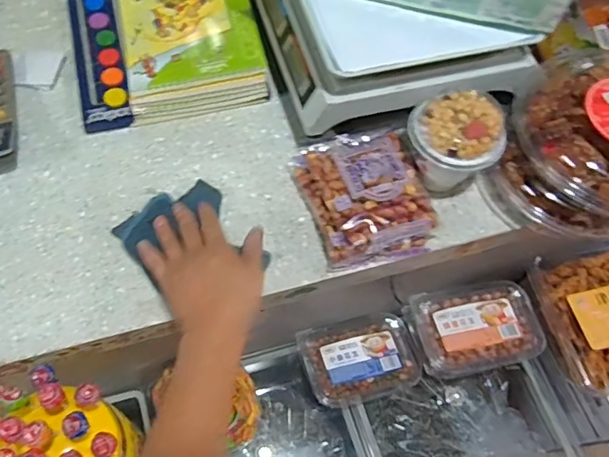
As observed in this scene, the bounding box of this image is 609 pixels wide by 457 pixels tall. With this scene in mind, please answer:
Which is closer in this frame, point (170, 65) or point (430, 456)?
point (170, 65)

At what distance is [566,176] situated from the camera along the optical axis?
1.724 ft

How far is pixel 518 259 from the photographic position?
2.634 feet

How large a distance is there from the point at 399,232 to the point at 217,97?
27.8cm

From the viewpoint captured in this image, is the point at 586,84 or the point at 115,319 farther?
the point at 586,84

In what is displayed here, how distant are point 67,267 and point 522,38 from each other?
20.99 inches

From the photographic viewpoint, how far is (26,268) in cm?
52.4

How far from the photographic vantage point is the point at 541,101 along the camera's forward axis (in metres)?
0.571

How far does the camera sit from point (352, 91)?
1.874 ft

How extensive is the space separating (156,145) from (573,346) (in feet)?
2.046

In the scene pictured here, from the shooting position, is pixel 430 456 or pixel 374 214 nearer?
pixel 374 214

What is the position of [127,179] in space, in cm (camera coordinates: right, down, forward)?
(-20.7, -5.6, 58.5)

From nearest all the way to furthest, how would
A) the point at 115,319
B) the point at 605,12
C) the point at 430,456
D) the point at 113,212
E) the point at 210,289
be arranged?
the point at 210,289, the point at 115,319, the point at 113,212, the point at 605,12, the point at 430,456

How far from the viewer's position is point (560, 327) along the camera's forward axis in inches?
30.30

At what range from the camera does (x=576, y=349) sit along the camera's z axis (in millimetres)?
751

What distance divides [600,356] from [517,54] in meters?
0.440

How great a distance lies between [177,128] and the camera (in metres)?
0.626

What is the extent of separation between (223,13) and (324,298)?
425 mm

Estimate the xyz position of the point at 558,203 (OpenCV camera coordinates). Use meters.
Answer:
(0.258, -0.023, 0.568)

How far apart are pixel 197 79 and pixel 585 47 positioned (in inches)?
17.44

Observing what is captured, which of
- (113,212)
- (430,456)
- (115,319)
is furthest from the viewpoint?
(430,456)

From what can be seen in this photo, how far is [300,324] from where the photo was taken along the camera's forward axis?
0.775 m

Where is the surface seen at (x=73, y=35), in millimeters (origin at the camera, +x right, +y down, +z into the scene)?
(-310, -257, 677)
